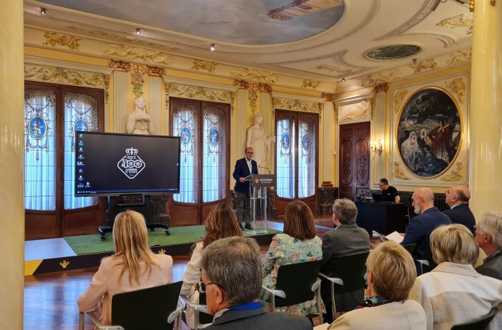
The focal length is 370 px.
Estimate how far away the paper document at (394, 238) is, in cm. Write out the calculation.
Endpoints: (385, 236), (402, 242)
Real span ≈ 17.2 cm
Apparent span = √((402 − 385)² + (242 − 236)²) = 18 px
Depth = focal length × real span / apparent span = 370 × 17.2 / 18 = 353.6 cm
